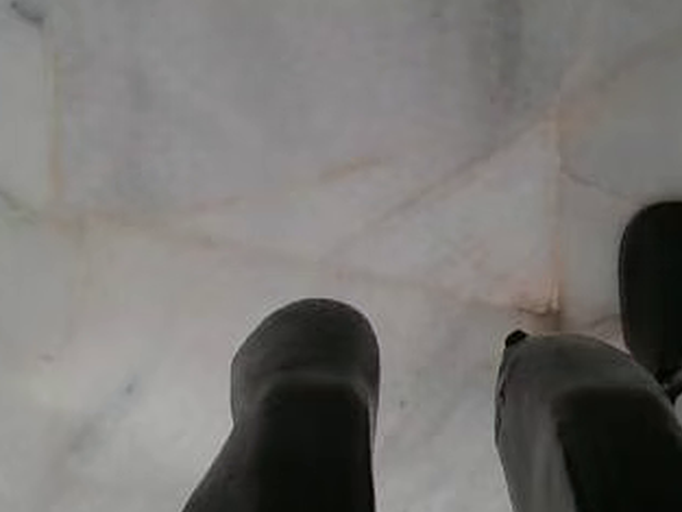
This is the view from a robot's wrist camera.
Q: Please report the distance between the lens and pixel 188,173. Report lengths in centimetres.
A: Looks like 69.0 centimetres.
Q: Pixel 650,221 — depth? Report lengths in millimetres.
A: Roughly 603 millimetres.
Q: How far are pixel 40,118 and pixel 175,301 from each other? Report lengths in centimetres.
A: It comes to 18.4 centimetres.
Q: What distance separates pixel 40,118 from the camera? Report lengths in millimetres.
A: Pixel 40,118 sits about 715 millimetres away.
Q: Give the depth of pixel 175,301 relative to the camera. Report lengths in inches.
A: Approximately 27.5 inches.
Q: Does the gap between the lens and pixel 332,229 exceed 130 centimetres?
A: no
